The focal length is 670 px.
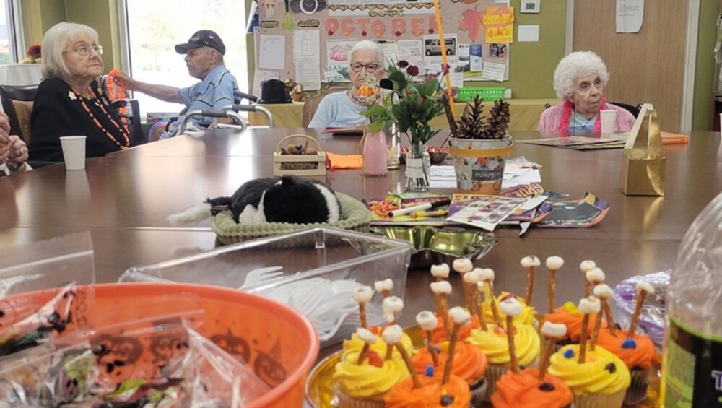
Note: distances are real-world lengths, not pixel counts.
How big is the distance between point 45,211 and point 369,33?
4163 mm

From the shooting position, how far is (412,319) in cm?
71

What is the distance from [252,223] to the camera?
1.04 m

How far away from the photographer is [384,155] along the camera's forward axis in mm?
1771

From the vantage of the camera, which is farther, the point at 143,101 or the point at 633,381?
the point at 143,101

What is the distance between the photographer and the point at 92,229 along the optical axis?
1.20m

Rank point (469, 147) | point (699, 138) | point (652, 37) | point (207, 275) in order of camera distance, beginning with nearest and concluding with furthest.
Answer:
point (207, 275), point (469, 147), point (699, 138), point (652, 37)

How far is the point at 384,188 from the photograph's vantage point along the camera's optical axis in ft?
5.18

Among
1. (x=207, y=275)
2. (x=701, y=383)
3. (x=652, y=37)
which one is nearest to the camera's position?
(x=701, y=383)

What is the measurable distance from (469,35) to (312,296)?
186 inches

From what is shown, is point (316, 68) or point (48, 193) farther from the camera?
point (316, 68)

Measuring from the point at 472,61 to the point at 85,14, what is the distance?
3.50 metres

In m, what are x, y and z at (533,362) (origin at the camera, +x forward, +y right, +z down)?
(0.47, 0.12, 0.11)

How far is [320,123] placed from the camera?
344cm

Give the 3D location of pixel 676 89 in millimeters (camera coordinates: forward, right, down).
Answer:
(4992, 2361, -858)

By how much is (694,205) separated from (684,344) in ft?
3.52

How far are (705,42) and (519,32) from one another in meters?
1.32

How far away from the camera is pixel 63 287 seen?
440 millimetres

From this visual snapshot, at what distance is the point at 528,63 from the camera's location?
5.15 metres

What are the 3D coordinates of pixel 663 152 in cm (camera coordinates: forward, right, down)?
(144, 65, -11)

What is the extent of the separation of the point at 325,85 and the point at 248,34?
2.63 ft

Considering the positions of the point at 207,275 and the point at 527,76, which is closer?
the point at 207,275

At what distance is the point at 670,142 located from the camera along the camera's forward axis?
7.63ft
